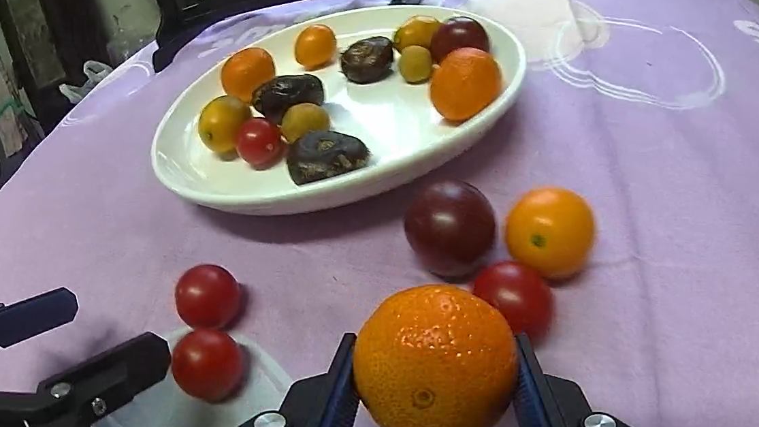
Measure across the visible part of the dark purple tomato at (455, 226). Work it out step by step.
Actual span ≈ 3.6 cm
Edges: (414, 252), (491, 205)
Span in pixels = √((491 - 414)² + (252 - 205)²) = 90 px
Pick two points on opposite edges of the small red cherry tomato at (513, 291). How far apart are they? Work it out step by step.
Actual span ≈ 3.1 cm
Edges: (488, 266), (549, 327)
Span in pixels = √((549 - 488)² + (327 - 266)²) = 86 px
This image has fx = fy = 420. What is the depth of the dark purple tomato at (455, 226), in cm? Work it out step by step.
Depth = focal length × actual span / span in pixels = 420 × 3.6 / 90 = 16.8 cm
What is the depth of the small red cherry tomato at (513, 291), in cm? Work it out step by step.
Depth = focal length × actual span / span in pixels = 420 × 3.1 / 86 = 15.1 cm
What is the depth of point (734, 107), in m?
0.228
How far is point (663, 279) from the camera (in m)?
0.162
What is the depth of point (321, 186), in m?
0.170
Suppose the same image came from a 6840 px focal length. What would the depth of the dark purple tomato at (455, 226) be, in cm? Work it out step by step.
Depth = focal length × actual span / span in pixels = 6840 × 3.6 / 90 = 273.6 cm
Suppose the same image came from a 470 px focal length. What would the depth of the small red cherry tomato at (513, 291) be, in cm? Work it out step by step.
Depth = focal length × actual span / span in pixels = 470 × 3.1 / 86 = 16.9 cm
